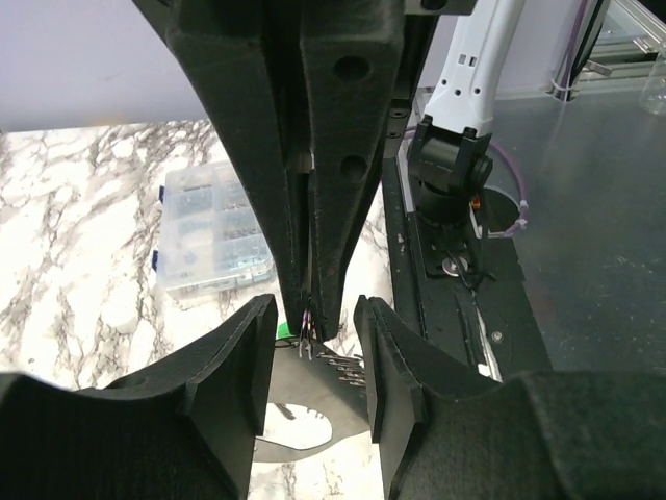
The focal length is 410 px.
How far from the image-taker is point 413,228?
54.3cm

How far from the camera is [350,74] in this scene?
0.092m

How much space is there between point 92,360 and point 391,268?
1.194ft

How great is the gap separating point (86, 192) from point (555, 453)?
738 millimetres

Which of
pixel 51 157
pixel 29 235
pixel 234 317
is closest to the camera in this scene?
pixel 234 317

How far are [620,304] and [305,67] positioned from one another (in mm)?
498

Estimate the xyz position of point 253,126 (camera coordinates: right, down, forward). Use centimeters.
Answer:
(-2.2, -3.4, 10.7)

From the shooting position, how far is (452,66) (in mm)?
397

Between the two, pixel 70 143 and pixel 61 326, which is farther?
pixel 70 143

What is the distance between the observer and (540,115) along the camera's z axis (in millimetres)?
676

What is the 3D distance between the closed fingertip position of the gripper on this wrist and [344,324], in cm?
32.1

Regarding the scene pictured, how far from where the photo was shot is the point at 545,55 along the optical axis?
67.4cm

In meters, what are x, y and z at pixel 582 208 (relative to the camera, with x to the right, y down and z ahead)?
(0.331, -0.062, 0.544)

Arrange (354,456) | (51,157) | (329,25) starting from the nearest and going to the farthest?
1. (329,25)
2. (354,456)
3. (51,157)

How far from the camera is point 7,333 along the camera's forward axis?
1.590ft

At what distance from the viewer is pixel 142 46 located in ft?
2.183

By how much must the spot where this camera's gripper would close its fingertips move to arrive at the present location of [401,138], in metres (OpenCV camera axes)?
(0.032, -0.064, 0.008)

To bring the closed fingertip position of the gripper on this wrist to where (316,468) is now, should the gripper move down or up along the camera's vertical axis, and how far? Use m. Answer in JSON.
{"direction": "down", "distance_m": 0.178}

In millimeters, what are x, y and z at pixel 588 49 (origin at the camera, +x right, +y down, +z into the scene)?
(400, -326, 640)

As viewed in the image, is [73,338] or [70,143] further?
[70,143]

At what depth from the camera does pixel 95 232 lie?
57.8 cm

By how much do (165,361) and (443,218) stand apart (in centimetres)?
46.5

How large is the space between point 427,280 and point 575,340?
170 mm

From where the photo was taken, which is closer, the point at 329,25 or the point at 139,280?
the point at 329,25

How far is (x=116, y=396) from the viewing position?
0.196ft

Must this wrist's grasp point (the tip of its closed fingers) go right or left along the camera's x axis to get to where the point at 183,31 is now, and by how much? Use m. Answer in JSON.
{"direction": "left", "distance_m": 0.025}

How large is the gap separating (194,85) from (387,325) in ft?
0.261
